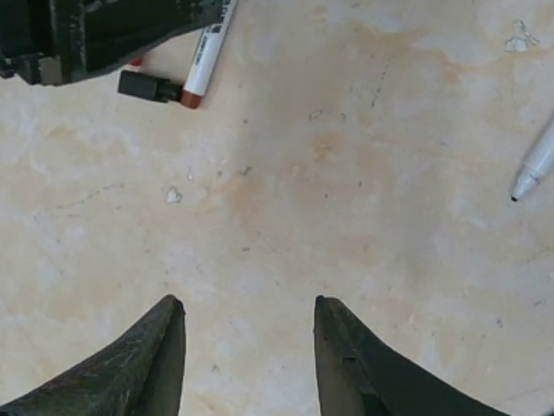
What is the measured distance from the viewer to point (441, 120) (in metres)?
0.242

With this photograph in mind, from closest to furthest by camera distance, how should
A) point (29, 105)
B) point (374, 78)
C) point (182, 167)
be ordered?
point (374, 78) → point (182, 167) → point (29, 105)

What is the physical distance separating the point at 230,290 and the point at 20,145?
6.14 inches

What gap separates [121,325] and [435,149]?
19.0 cm

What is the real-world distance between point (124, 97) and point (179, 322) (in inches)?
7.87

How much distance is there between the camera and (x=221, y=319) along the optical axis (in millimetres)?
291

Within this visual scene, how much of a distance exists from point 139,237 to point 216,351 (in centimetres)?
7.2

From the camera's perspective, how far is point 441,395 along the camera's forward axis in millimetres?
83

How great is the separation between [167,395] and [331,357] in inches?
1.34

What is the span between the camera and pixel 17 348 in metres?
0.350

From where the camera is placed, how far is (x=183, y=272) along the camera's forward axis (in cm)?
29.7

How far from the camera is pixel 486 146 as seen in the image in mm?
236

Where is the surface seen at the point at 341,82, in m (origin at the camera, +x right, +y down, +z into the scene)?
(0.028, -0.055, 0.258)

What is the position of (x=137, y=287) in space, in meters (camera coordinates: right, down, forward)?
(-0.075, 0.042, 0.310)

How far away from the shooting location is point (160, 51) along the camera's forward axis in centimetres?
29.3

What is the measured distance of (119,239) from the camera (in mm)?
313

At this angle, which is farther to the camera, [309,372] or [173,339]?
[309,372]

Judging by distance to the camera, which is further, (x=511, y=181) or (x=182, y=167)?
(x=182, y=167)

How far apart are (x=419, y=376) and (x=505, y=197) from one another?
16.0 centimetres

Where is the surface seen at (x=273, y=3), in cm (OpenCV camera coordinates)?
(-0.2, -9.3, 26.8)

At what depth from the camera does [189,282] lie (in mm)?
297

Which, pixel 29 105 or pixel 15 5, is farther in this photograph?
pixel 29 105

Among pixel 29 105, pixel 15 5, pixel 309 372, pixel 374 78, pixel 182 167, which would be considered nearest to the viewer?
pixel 15 5
